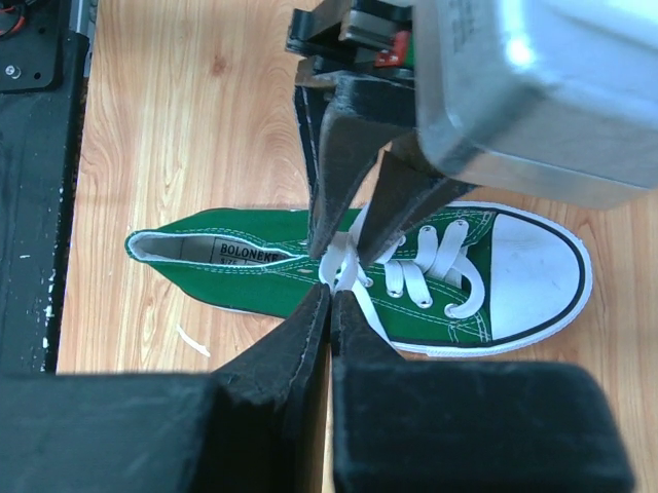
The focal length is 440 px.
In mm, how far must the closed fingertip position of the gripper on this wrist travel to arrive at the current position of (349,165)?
44

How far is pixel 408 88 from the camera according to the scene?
107mm

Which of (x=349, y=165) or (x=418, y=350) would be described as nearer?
(x=349, y=165)

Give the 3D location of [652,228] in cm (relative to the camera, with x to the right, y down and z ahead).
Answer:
(20.0, -1.1, 26.1)

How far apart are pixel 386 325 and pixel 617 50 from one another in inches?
8.56

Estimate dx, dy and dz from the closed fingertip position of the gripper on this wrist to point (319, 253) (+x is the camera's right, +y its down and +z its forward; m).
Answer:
(-0.006, -0.014, 0.052)

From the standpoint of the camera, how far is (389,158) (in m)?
0.194

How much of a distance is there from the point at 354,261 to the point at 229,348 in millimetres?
140

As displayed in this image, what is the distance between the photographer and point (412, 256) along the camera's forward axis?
239 millimetres

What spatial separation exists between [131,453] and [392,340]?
0.792ft

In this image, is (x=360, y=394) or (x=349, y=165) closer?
(x=360, y=394)

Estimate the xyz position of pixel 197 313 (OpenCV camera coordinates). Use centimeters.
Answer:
(-9.4, 4.8, 32.2)

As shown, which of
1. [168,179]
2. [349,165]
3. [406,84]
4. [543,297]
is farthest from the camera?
[168,179]

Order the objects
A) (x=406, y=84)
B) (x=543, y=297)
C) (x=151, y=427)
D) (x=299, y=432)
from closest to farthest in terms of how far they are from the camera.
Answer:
(x=151, y=427)
(x=299, y=432)
(x=406, y=84)
(x=543, y=297)

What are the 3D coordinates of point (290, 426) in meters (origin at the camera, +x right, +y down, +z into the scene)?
(-0.005, 0.025, 0.061)

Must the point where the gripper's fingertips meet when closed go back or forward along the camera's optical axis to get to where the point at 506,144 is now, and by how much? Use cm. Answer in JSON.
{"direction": "back", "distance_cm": 8.2}

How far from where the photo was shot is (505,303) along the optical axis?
0.237 metres

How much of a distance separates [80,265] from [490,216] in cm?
30.3

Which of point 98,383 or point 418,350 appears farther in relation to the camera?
point 418,350

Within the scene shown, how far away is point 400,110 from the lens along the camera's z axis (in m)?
0.109

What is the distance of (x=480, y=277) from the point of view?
23.6 cm

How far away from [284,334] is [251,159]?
0.244 meters

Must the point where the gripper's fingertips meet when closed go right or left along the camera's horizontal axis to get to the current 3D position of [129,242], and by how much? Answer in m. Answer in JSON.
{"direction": "left", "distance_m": 0.112}

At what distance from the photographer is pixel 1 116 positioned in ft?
1.246

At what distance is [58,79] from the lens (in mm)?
370

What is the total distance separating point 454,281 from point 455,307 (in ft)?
0.048

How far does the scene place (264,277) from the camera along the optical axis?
10.06 inches
